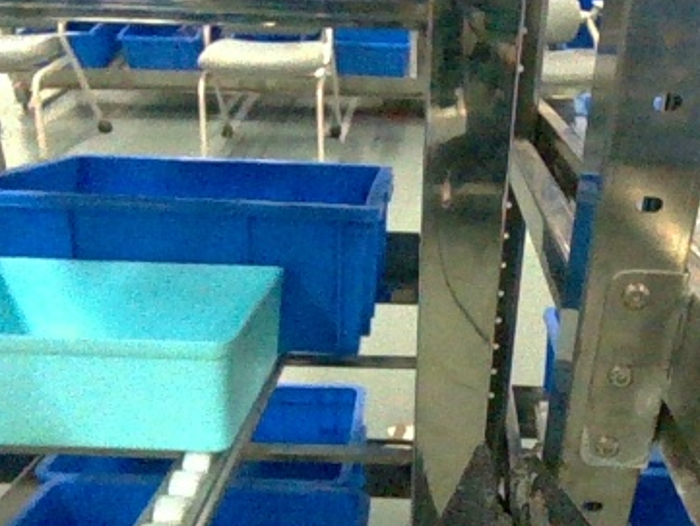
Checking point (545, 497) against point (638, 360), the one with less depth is point (545, 497).
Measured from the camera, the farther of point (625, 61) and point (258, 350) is point (258, 350).
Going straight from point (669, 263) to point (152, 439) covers 456 mm.
